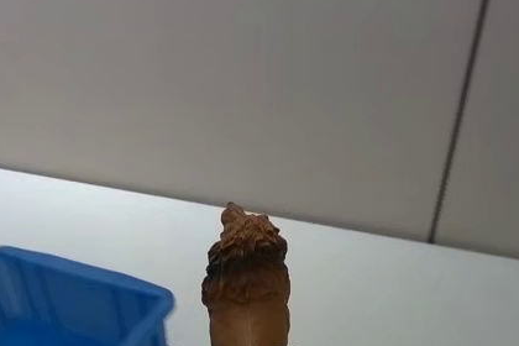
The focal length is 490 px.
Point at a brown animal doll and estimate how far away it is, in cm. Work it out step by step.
Location: (246, 291)
Edge pixels: (210, 333), (287, 335)
Size in the image = √((287 − 210)² + (335 − 333)²) = 77 px
Actual size ≈ 2.7 cm
Depth = focal length × actual size / size in the image = 490 × 2.7 / 77 = 17.2 cm
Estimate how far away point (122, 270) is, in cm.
50.0
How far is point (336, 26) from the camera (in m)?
0.448
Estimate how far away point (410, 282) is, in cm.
46.5
